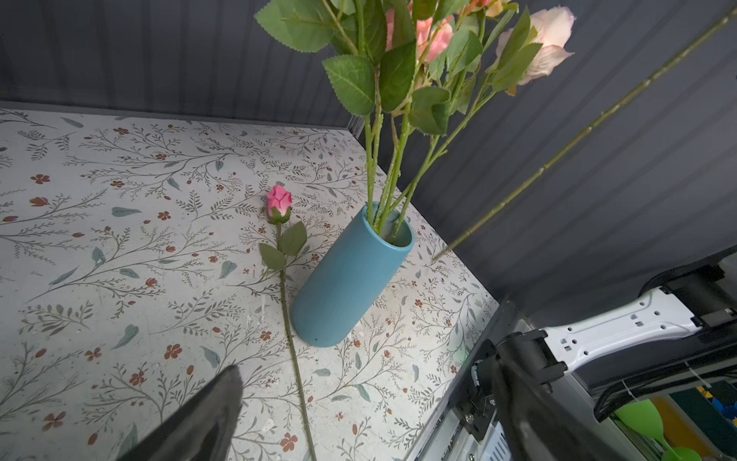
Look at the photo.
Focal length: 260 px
Does a 10 centimeters forward stroke of the gripper carry the fingertips past the blue vase near (349, 279)?
Answer:
Nope.
Answer left or right: which side of the blue vase near (349, 279) is the hand on in the photo?
Answer:
Right.
Is the gripper situated to the left of the green flower stem near (282, 277)?
Answer:
Nope.
